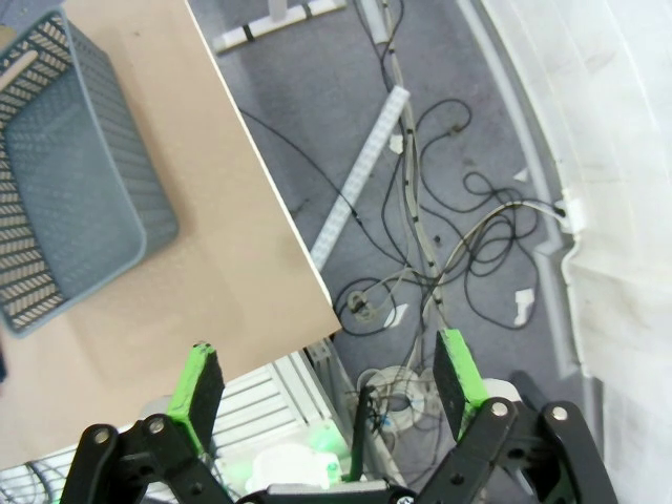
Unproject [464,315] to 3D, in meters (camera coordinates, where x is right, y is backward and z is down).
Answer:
(0.518, -1.456, 0.214)

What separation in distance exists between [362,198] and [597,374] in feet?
4.161

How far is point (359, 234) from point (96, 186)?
1.039 meters

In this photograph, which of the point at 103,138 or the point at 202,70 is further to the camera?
the point at 202,70

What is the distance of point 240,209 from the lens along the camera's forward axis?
16.57 inches

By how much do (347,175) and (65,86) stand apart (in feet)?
3.409

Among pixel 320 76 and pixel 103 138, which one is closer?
pixel 103 138

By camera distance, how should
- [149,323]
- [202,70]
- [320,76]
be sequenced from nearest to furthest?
[202,70], [149,323], [320,76]

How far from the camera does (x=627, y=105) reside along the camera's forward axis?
80.3 centimetres

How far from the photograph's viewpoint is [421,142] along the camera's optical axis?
1.332m

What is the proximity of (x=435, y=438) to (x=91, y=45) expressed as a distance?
174.0cm

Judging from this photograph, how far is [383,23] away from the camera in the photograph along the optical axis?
1.240 meters

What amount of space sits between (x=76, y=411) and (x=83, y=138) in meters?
0.387

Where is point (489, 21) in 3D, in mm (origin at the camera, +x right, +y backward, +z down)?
(616, -1214, -959)

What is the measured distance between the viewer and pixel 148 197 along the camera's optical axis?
0.345 meters

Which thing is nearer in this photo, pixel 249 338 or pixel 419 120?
pixel 249 338

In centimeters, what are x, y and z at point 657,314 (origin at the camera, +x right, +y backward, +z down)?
(102.5, -88.6, 16.6)

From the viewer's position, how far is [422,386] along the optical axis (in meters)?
1.467

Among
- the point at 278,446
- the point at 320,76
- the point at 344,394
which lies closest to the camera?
the point at 278,446

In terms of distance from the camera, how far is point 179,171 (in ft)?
1.337

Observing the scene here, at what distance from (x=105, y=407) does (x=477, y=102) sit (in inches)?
58.96

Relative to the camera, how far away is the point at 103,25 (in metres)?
0.363

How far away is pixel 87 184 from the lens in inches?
15.57
